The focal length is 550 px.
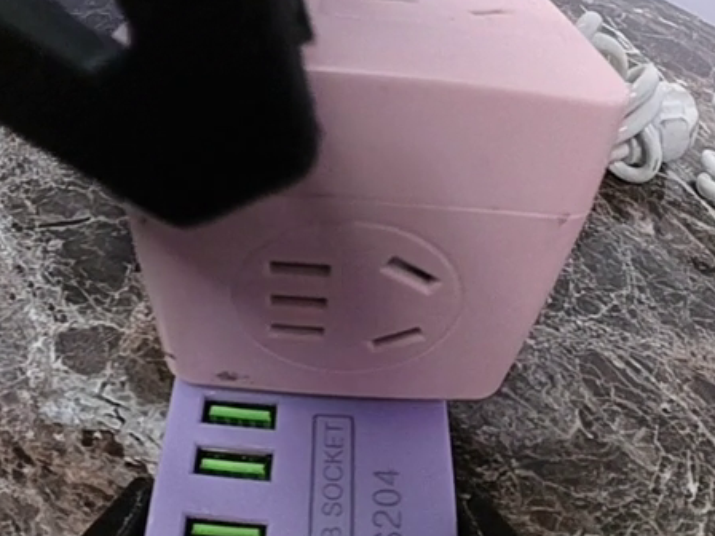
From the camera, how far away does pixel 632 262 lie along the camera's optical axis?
17.4cm

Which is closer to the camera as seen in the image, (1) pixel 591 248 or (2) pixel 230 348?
(2) pixel 230 348

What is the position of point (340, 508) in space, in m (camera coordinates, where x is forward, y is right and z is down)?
(0.081, -0.002, 0.038)

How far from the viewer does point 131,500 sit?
85mm

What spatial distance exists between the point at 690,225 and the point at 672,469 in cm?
11.1

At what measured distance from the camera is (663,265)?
0.575ft

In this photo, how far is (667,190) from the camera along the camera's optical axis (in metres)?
0.208

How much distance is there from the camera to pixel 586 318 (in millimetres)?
154

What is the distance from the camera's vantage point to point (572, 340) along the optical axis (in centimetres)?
14.8

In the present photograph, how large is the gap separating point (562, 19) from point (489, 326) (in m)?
0.045

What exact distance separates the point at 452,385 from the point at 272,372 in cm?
2.9

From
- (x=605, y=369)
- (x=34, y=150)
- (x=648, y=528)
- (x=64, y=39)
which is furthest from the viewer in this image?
(x=34, y=150)

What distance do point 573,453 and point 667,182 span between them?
14.5 centimetres

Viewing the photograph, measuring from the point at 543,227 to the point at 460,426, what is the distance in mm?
76

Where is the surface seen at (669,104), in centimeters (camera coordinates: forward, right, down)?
(19.6, 13.1, -6.5)

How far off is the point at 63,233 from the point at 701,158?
0.256 m

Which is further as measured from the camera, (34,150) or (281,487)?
(34,150)

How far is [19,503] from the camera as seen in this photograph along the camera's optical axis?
0.095 metres

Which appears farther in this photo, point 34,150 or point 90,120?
point 34,150

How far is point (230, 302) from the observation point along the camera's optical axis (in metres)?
0.073

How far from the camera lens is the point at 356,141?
5.5 cm

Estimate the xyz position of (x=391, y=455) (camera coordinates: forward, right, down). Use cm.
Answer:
(8.8, 0.6, 3.1)

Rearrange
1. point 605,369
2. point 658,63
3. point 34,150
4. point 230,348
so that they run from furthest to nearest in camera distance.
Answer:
point 658,63
point 34,150
point 605,369
point 230,348
